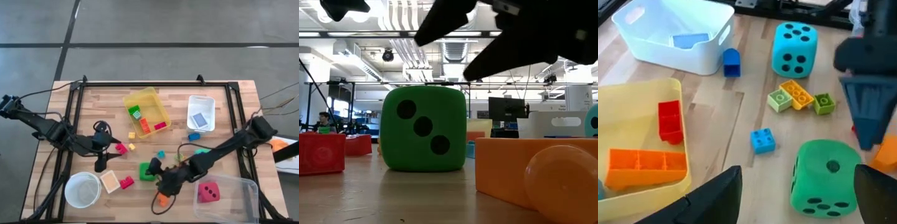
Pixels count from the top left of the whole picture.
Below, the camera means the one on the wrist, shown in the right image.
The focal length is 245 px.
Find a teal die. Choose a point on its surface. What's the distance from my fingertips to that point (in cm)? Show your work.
Where the fingertips would meet: pixel (800, 174), depth ≈ 11.0 cm
Teal die: pixel (794, 49), depth ≈ 44.7 cm
Forward = object depth - fingertip depth = 44.7 - 11.0 = 33.7 cm
Right of the fingertips ≈ 2.0 cm
Down from the fingertips ≈ -17.0 cm
Total distance = √(forward² + right² + down²) = √(33.7² + 2.0² + (-17.0)²) = 37.8 cm
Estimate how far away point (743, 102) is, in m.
0.450
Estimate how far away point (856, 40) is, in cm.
20.4
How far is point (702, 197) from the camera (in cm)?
7.3
